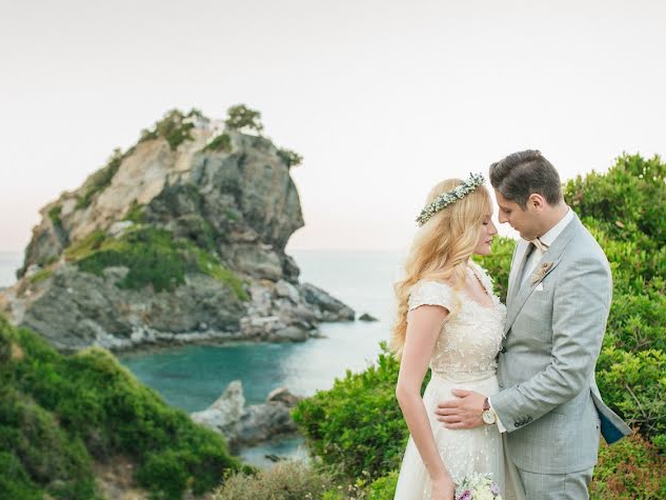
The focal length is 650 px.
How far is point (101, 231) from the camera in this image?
66184 mm

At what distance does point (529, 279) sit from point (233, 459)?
1953 centimetres

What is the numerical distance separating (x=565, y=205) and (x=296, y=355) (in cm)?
5113

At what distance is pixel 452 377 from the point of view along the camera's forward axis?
10.3 ft

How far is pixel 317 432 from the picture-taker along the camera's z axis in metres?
6.67

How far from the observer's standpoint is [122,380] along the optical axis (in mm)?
20960

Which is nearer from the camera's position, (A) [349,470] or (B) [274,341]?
(A) [349,470]

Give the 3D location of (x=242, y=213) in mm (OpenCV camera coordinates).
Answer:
(-9698, -3969, 70583)

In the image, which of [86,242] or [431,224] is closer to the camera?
[431,224]

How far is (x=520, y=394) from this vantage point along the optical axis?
2.80m

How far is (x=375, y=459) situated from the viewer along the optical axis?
5817 millimetres

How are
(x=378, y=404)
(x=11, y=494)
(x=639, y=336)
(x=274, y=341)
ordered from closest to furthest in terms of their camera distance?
1. (x=639, y=336)
2. (x=378, y=404)
3. (x=11, y=494)
4. (x=274, y=341)

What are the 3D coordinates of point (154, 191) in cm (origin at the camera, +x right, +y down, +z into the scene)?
(-1807, -598, 6699)

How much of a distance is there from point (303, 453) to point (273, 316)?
55.1 metres

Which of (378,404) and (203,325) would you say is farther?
(203,325)

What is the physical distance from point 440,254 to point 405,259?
0.63ft

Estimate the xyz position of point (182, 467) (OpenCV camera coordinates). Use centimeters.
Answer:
(-440, 640, 1936)

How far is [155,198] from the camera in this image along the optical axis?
66027mm

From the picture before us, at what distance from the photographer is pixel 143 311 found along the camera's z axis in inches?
2262

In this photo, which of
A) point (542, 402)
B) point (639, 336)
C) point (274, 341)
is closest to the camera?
point (542, 402)

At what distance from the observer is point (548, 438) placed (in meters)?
2.88

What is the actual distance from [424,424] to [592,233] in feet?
12.5

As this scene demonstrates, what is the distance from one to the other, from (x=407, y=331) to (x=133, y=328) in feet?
184
